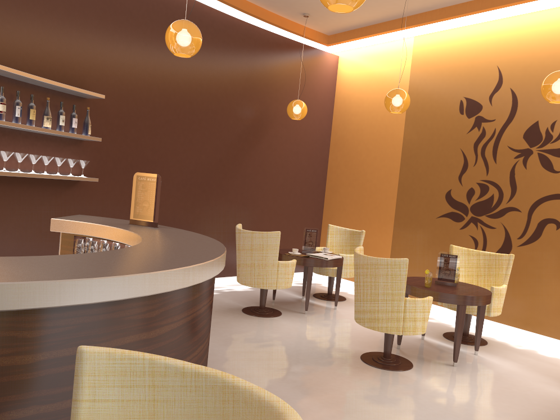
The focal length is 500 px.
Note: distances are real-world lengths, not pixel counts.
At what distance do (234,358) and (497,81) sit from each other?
15.4ft

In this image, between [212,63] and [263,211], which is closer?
[212,63]

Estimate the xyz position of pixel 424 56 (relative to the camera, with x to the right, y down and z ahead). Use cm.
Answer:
(206, -220, 714)

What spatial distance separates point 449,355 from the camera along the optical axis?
495cm

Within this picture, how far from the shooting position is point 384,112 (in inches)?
301

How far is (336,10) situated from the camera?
9.16 ft

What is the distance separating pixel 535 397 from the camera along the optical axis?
4065 mm

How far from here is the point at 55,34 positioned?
16.0 feet

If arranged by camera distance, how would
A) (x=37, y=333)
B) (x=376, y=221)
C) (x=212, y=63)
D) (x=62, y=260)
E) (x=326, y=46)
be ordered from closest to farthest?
(x=37, y=333), (x=62, y=260), (x=212, y=63), (x=376, y=221), (x=326, y=46)

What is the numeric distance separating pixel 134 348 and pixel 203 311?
0.60 meters

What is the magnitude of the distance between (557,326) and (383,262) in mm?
2792

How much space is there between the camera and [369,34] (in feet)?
24.2

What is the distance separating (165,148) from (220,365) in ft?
10.5

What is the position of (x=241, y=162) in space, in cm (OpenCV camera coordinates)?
(-57, -70, 734)

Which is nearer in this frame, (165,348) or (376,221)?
(165,348)

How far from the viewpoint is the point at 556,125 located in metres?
5.70

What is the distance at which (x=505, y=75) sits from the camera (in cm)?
620

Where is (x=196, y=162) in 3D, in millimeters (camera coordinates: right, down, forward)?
(-1130, -647, 6755)

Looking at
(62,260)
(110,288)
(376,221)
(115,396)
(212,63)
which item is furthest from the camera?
(376,221)

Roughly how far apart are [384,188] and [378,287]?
355cm

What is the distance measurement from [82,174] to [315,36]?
4.41 meters

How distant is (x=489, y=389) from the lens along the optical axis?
163 inches

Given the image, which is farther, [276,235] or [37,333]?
[276,235]
